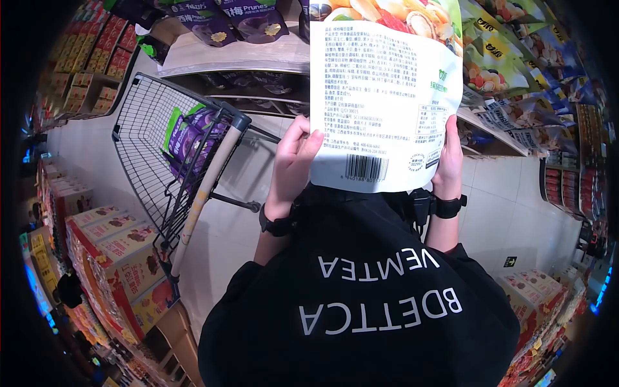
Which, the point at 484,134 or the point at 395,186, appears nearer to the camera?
the point at 395,186

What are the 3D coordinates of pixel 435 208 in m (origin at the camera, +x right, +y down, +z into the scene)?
(0.201, 0.031, 0.300)

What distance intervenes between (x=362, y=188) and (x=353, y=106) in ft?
0.32

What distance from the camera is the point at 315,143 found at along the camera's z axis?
0.694 feet

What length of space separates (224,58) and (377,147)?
61.6cm

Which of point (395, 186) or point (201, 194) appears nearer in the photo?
point (395, 186)

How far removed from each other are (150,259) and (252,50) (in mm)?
1613

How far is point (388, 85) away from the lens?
169 mm

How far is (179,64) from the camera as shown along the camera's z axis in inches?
19.52

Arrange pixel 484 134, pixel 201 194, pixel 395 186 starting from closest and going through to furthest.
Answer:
1. pixel 395 186
2. pixel 201 194
3. pixel 484 134

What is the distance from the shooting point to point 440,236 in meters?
0.30

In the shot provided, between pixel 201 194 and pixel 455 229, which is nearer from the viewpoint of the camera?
pixel 455 229

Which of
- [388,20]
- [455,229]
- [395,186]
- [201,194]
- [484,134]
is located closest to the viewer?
[388,20]

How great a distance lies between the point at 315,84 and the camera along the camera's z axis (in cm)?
18.5

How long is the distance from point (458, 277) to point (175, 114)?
38.97 inches

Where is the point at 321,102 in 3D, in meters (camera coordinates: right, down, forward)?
(0.002, -0.094, 0.197)

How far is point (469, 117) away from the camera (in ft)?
1.63

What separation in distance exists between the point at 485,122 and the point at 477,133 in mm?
118

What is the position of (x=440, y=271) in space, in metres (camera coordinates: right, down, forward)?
(0.147, 0.097, 0.192)

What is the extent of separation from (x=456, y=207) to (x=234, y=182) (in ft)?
4.46

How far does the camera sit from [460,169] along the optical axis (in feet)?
0.80

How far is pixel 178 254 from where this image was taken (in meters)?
0.40

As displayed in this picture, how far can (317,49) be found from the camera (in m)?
0.17
